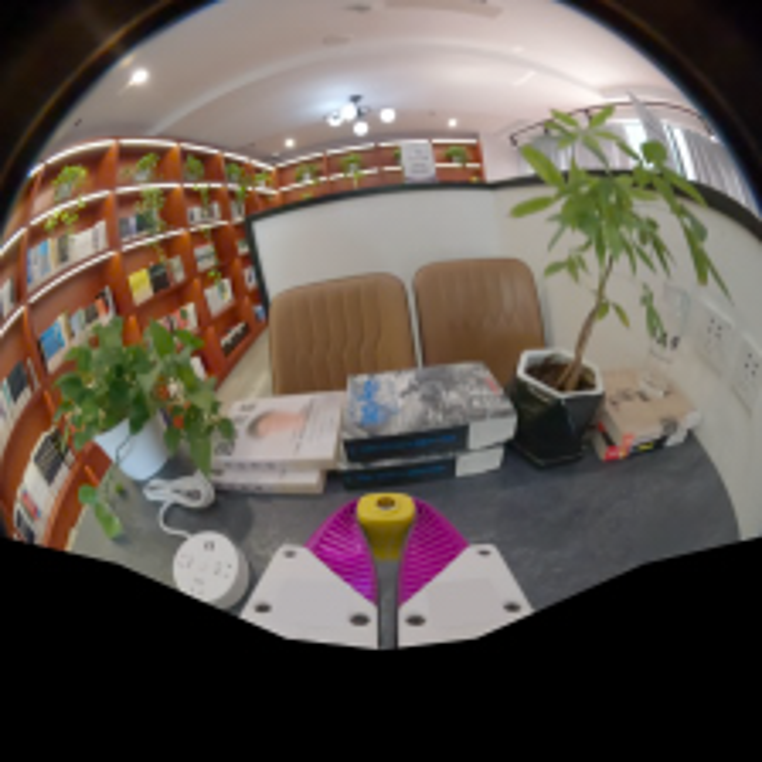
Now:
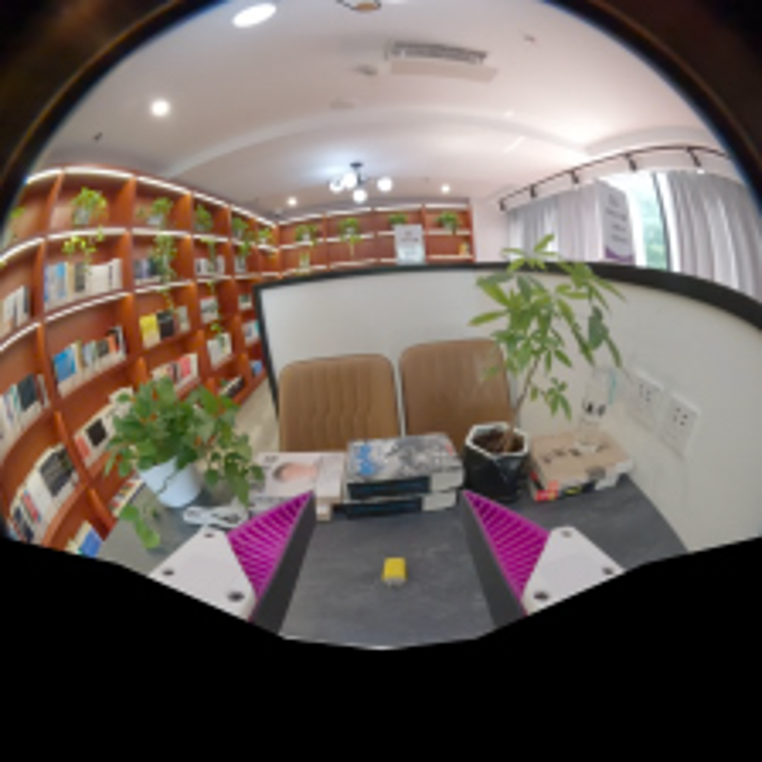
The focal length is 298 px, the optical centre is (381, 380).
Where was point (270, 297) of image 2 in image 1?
[263, 227]
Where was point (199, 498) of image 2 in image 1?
[164, 468]
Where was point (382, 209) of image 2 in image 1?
[386, 144]
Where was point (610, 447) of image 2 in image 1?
[676, 393]
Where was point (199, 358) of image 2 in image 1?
[196, 308]
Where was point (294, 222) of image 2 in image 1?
[293, 164]
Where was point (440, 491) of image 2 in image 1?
[482, 448]
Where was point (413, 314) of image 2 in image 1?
[426, 235]
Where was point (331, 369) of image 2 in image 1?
[330, 293]
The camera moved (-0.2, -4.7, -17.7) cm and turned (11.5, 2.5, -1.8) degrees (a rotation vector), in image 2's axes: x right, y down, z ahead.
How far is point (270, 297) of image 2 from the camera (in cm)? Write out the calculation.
In image 1: (263, 227)
Lens distortion: too large to triangulate
Depth ≈ 144.4 cm
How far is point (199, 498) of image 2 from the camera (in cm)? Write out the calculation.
In image 1: (164, 468)
Lens distortion: too large to triangulate
Depth ≈ 54.9 cm
